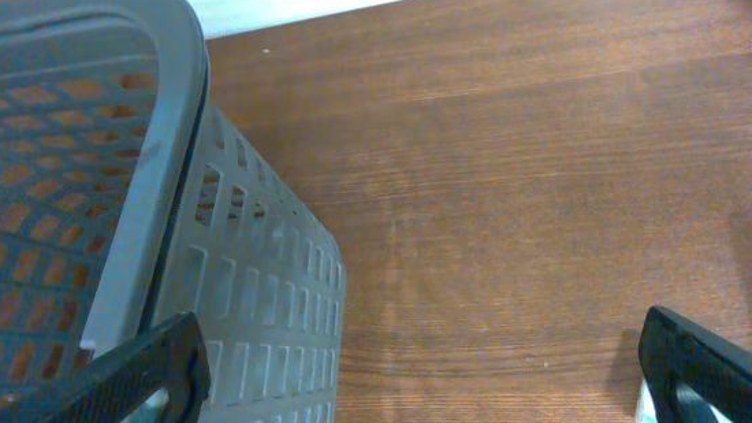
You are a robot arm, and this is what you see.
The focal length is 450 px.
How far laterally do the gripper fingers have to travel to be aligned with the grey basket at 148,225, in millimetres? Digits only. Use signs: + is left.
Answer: 88
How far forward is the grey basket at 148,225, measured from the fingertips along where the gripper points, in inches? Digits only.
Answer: 1.9
